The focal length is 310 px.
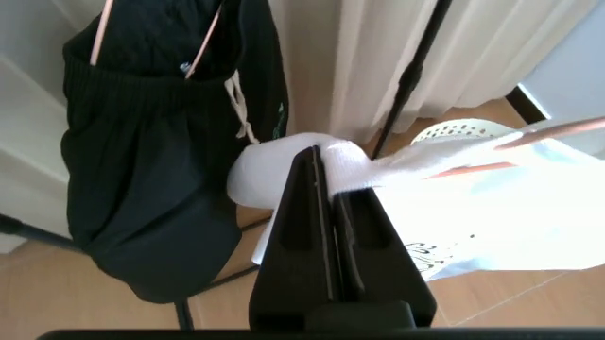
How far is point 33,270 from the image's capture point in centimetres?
122.1

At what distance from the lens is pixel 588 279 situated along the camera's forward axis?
1.127m

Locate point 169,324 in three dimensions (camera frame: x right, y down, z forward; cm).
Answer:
(-46.5, 56.1, 111.2)

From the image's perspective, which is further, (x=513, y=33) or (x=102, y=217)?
(x=513, y=33)

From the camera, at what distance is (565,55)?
1.177 meters

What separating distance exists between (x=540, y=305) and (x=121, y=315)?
152.6 centimetres

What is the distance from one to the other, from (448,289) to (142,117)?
1.212 m

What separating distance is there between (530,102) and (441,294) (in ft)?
3.119

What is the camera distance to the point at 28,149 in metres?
0.655

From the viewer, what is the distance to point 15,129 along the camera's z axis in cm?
59.4

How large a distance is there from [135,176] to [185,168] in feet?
0.189

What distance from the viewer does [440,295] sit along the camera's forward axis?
1.124m

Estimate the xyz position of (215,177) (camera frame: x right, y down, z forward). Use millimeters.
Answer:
(-114, 10, 424)

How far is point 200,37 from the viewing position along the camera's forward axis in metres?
0.368

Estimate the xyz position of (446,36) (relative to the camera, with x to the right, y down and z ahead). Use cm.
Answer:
(42.1, -37.8, 86.9)

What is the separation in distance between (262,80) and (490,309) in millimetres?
1165

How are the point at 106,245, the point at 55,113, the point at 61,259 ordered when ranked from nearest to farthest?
the point at 106,245, the point at 55,113, the point at 61,259

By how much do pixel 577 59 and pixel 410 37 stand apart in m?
0.810

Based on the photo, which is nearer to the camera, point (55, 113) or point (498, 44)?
point (55, 113)

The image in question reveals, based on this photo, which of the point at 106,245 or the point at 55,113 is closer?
the point at 106,245

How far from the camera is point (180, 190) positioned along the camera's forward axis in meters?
0.351

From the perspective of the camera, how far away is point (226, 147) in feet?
1.420

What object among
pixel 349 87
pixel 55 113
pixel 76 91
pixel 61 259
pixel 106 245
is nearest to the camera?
pixel 76 91
